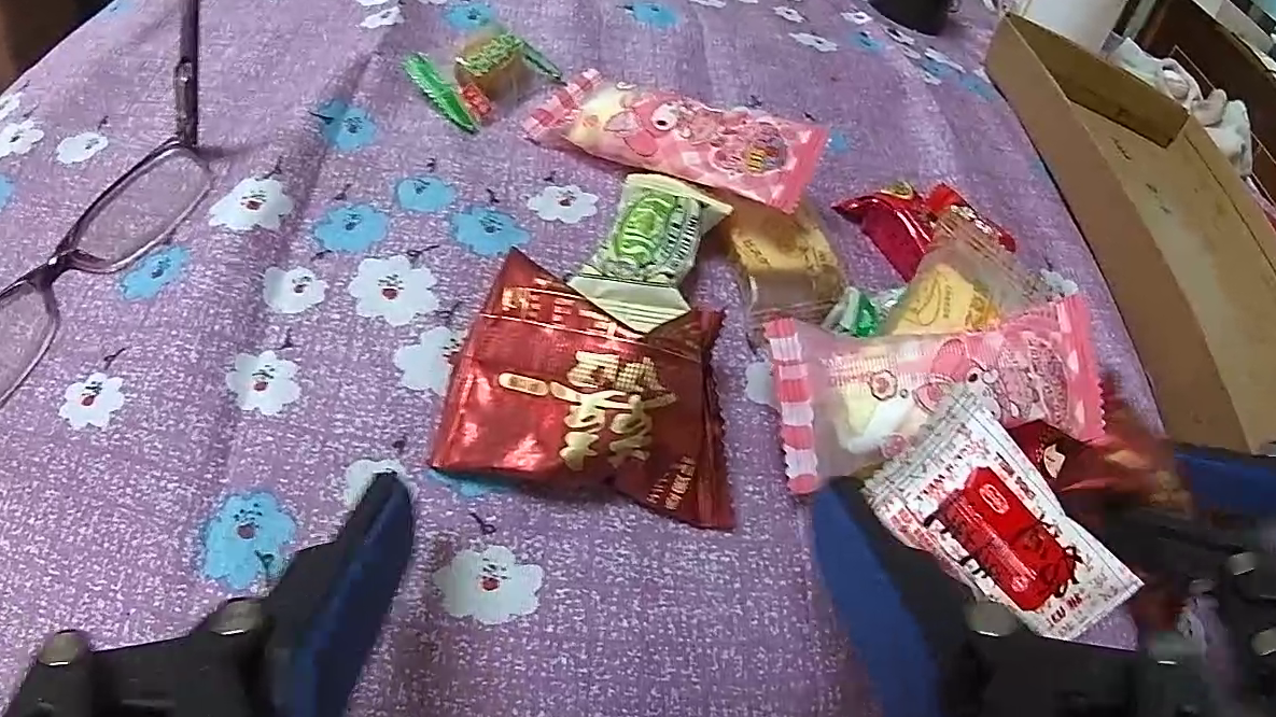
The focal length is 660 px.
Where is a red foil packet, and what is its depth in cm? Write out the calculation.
Position in the image: (559, 396)
Edge pixels: (457, 356), (718, 413)
Apparent size = sqrt((718 - 457)^2 + (413 - 356)^2) = 267 px
True size: about 6.0 cm
Depth = focal length * true size / apparent size = 660 * 6.0 / 267 = 14.8 cm
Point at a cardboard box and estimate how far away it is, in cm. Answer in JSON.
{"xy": [1121, 153], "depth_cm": 31.9}
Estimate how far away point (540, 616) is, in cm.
12.4
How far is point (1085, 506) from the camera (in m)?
0.142
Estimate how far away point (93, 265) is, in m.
0.151
